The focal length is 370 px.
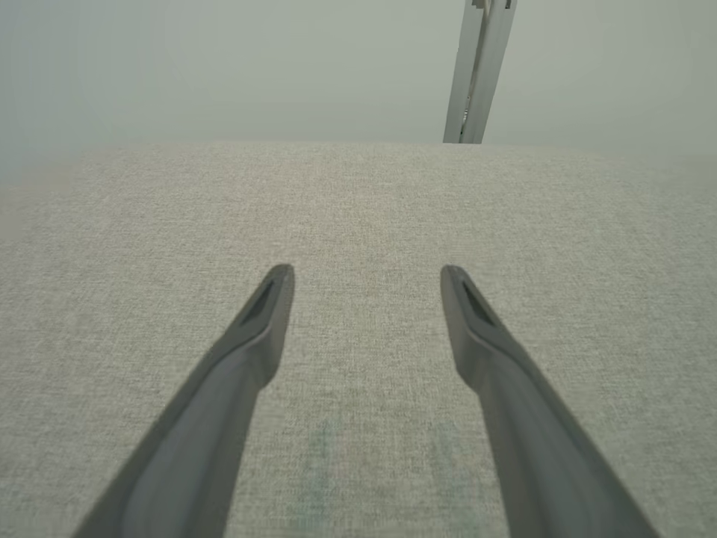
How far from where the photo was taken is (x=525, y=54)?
1.883ft

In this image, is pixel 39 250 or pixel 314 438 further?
pixel 39 250

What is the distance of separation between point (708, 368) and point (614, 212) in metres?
0.14

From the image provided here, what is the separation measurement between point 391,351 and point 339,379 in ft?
0.10

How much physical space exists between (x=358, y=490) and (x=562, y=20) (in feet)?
2.28

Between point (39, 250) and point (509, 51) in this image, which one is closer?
point (39, 250)

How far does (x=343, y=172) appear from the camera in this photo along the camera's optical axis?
0.31m

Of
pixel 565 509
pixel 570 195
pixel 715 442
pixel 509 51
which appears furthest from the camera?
pixel 509 51

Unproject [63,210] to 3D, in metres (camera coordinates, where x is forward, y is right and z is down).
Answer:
(0.272, -0.226, -0.045)

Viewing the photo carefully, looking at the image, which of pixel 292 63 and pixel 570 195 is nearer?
pixel 570 195

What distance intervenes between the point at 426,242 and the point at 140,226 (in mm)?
198

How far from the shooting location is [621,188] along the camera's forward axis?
11.80 inches

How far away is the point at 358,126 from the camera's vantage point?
64.7 cm

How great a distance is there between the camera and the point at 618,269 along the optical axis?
222mm

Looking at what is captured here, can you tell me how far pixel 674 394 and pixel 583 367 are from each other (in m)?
0.04

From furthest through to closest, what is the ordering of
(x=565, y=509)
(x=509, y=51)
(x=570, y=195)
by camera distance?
(x=509, y=51), (x=570, y=195), (x=565, y=509)

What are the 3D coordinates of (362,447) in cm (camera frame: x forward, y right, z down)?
(14.9, 0.2, 7.2)

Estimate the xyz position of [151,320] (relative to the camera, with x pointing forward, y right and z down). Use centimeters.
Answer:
(19.0, -10.8, 2.7)

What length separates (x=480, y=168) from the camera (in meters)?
0.33

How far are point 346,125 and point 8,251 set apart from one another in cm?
52.4

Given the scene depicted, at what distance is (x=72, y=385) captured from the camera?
0.17 meters

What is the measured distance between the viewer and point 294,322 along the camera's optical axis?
19.1 cm

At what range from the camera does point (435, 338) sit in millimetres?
185
